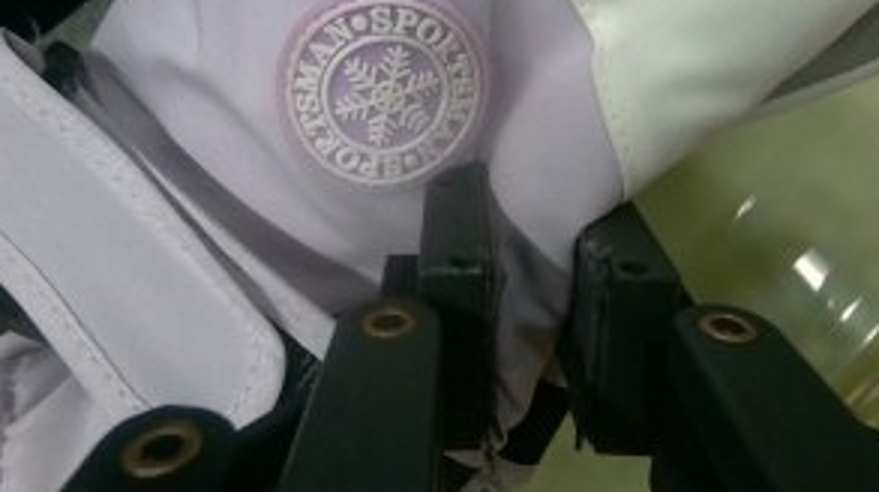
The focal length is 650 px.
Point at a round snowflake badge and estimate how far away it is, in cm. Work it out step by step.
Position in the image: (382, 67)
Endpoints: (283, 90), (481, 90)
Span in the image = 481 - 283 = 198 px
Physical span ≈ 2.8 cm
Depth = focal length · physical span / span in the image = 650 · 2.8 / 198 = 9.2 cm
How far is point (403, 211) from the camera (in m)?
0.098
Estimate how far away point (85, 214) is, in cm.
9.1
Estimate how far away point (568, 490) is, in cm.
18.6
